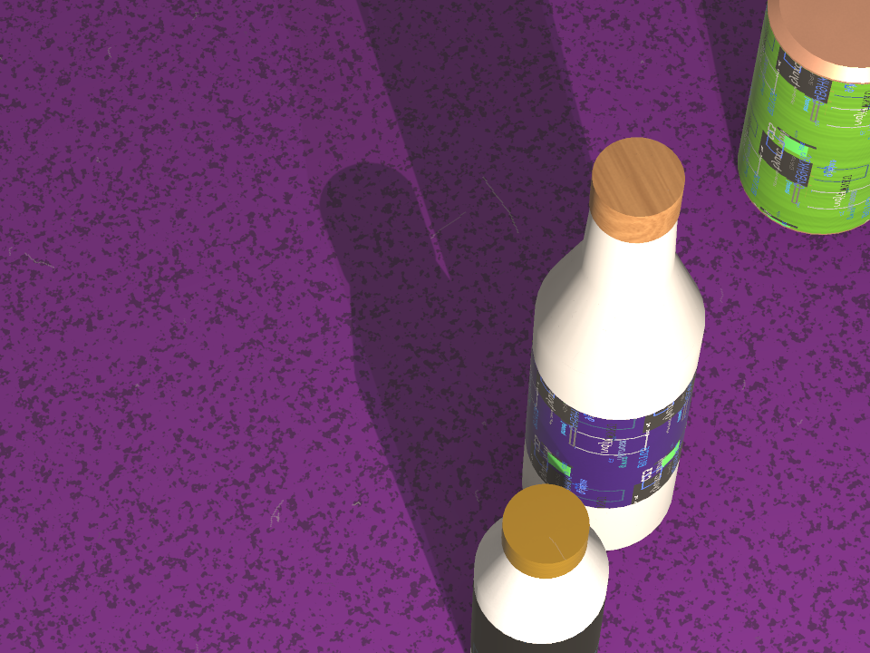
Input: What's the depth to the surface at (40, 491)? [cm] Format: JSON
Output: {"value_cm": 110.3}
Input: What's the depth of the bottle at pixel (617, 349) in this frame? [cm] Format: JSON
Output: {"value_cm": 95.8}
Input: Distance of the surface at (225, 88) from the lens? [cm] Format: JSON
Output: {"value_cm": 119.2}
